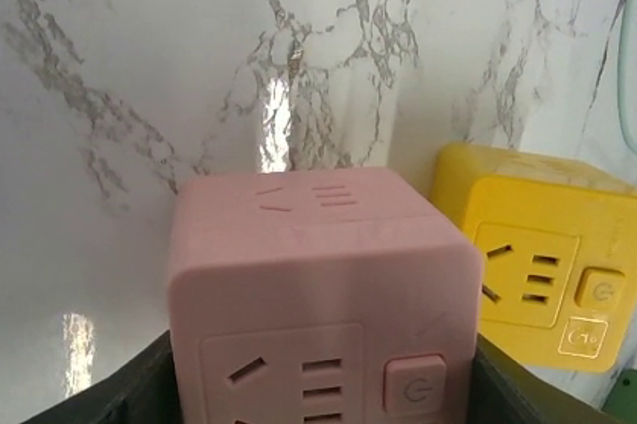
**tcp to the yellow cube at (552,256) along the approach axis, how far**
approx. 3.4 centimeters

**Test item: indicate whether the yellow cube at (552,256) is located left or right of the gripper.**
right

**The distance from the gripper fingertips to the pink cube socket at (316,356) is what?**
approx. 4.0 centimeters

